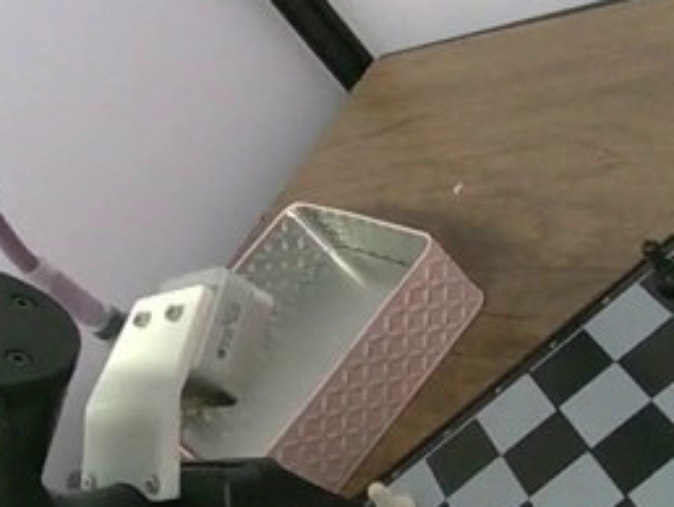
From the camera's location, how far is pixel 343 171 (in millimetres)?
790

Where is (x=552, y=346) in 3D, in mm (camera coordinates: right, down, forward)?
(101, 44, 477)

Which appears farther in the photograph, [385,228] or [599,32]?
[599,32]

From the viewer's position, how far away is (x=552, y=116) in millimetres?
648

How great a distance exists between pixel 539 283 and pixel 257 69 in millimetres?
444

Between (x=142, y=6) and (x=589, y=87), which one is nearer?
(x=589, y=87)

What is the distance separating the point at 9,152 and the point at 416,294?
388mm

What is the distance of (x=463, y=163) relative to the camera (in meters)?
0.678

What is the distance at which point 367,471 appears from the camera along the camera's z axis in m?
0.528

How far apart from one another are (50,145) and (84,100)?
4.6 centimetres

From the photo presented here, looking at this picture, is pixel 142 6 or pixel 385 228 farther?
pixel 142 6

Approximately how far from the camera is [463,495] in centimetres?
44.7

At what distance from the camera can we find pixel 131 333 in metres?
0.350

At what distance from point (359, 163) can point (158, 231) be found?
0.186m

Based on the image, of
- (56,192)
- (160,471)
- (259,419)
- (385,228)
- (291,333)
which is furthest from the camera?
(56,192)

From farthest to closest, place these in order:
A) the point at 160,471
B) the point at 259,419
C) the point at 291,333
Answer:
the point at 291,333 > the point at 259,419 > the point at 160,471

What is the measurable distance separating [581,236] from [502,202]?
0.080 m

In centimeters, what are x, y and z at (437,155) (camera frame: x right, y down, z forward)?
(7.0, -6.7, 71.0)

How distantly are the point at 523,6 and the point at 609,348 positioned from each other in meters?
0.410

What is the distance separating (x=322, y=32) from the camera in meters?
0.924

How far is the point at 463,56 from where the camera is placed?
2.575 ft

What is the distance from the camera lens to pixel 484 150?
0.671 metres

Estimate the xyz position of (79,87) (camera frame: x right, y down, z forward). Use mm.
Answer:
(-203, -130, 807)
